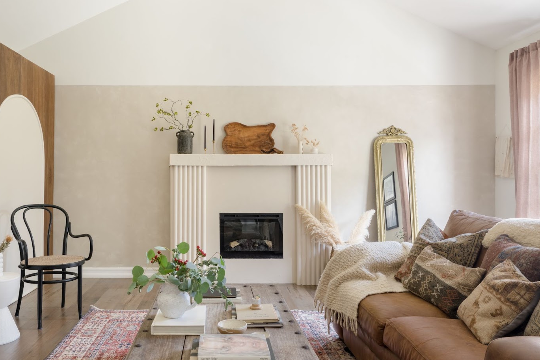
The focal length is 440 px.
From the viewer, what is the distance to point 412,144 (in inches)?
185

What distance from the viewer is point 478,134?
4.79 m

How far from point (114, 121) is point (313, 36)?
229 centimetres

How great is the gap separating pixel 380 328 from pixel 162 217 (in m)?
2.97

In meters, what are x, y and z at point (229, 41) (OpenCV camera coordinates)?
(-0.42, -1.47, 4.61)

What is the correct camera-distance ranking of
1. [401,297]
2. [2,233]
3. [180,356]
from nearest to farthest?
[180,356]
[401,297]
[2,233]

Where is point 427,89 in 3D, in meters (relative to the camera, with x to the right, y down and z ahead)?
(1.68, -0.97, 4.75)

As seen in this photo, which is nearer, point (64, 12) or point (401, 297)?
point (401, 297)

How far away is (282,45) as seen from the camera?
183 inches

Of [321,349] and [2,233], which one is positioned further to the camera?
[2,233]

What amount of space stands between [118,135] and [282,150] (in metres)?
1.74

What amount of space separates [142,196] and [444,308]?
10.7 feet

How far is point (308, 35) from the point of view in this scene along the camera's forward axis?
184 inches

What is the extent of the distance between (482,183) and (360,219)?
55.7 inches

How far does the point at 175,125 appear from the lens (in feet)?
15.1

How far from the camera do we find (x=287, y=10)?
465 cm

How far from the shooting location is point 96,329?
3.06m

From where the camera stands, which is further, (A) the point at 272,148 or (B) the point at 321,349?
(A) the point at 272,148

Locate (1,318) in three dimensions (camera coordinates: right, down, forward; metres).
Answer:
(-1.74, 0.90, 2.79)

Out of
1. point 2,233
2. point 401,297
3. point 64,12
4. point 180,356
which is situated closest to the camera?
point 180,356

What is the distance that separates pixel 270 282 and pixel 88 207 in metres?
2.05

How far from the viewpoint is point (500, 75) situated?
15.5 ft

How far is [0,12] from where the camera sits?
146 inches
